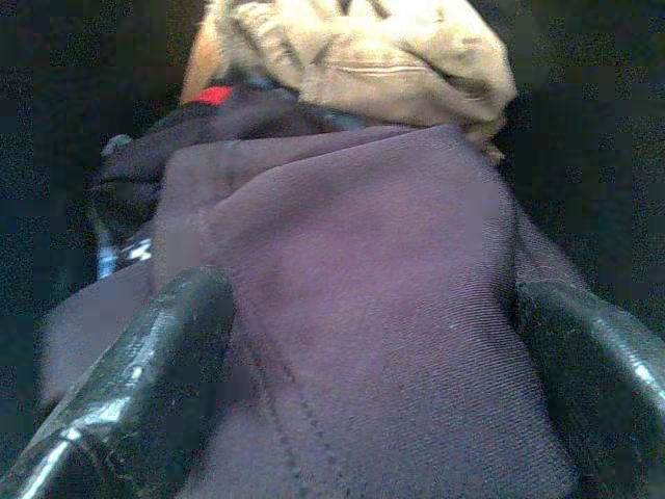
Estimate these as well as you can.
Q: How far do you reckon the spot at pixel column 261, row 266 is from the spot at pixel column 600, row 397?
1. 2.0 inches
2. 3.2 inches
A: 2
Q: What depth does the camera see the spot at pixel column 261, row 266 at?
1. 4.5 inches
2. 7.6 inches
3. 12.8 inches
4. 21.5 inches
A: 1
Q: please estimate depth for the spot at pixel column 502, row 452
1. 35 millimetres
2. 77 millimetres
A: 2
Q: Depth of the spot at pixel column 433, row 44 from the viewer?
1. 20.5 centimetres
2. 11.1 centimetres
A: 1
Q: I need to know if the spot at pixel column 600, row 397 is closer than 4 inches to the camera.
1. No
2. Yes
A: 2
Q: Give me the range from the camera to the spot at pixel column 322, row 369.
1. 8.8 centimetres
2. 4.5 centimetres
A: 1
